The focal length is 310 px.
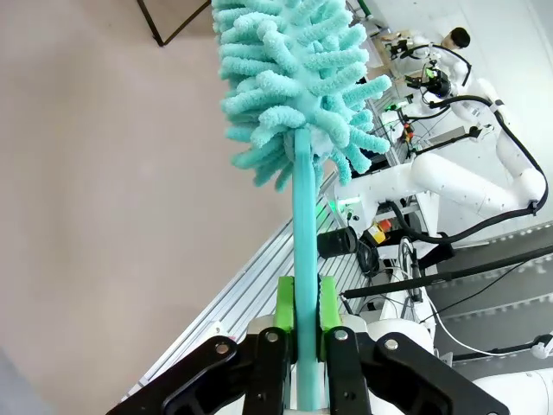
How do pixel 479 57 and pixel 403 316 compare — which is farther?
pixel 479 57

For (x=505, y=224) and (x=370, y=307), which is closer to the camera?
(x=370, y=307)

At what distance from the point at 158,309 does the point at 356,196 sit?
2.677 ft

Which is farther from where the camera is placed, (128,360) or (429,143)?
(429,143)

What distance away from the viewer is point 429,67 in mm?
911

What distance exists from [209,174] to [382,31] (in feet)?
8.513

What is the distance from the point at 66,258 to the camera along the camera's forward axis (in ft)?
0.911

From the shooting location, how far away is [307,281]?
125mm

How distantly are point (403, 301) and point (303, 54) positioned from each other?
115.0 cm

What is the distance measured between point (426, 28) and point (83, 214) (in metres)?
3.776

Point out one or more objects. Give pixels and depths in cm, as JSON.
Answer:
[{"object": "duster", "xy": [285, 78], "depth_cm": 11.7}]

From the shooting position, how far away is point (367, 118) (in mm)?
149

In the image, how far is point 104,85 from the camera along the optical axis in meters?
0.351

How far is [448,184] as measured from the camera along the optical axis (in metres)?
0.831

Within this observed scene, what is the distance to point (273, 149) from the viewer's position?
13.9 cm

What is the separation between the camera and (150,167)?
390 mm

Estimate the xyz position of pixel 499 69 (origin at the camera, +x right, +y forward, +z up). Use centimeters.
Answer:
(247.8, 260.4, 158.6)

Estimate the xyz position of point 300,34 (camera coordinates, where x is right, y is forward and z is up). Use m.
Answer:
(0.010, 0.119, 0.076)
